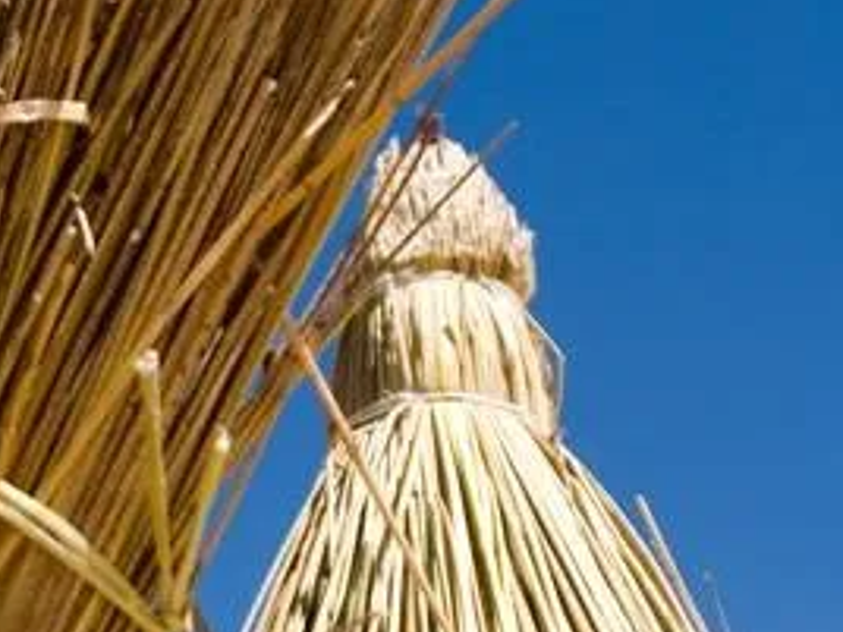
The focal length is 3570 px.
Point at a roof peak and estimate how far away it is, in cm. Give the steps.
Position in the image: (445, 215)
Edge pixels: (375, 168), (533, 278)
Apparent size = √((533 - 375)² + (278 - 168)²) = 193 px
Real size ≈ 22.0 cm
Distance from the camera = focal length · real size / apparent size = 3570 · 22.0 / 193 = 406.9 cm
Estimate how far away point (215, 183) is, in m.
2.212
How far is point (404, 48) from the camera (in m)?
2.255
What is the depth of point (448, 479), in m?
3.771
